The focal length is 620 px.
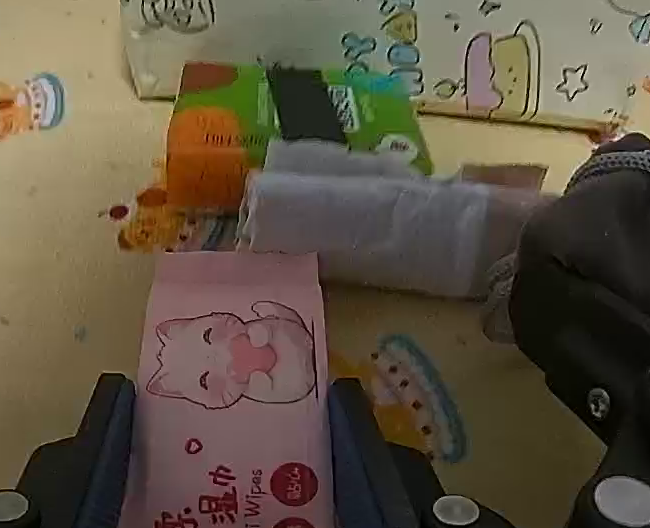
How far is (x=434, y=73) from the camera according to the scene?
8.11 inches

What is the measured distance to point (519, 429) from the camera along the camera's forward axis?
5.56 inches

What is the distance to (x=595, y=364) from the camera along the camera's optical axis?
9.0cm

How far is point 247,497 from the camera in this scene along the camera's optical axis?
0.346ft

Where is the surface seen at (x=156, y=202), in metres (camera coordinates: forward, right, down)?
(0.174, -0.049, -0.018)

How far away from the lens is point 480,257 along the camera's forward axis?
0.515ft

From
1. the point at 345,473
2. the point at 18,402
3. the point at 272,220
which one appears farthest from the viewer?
the point at 272,220

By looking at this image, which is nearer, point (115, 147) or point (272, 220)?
point (272, 220)

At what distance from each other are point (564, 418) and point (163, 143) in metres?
0.15

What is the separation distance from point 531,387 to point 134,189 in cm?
12.5

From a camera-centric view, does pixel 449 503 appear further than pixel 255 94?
No

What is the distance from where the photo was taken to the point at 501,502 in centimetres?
12.8

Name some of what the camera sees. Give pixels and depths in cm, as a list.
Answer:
- pink wipes pack (233,435): 11.3 cm
- grey folded cloth (378,225): 15.0 cm
- green-orange tissue pack (288,130): 16.2 cm

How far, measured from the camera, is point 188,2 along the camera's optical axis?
0.569 ft

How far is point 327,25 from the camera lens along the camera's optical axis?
0.19m

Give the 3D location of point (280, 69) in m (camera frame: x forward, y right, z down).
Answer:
(0.185, -0.013, -0.061)

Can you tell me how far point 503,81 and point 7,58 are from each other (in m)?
0.20

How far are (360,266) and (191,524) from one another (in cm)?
7.7
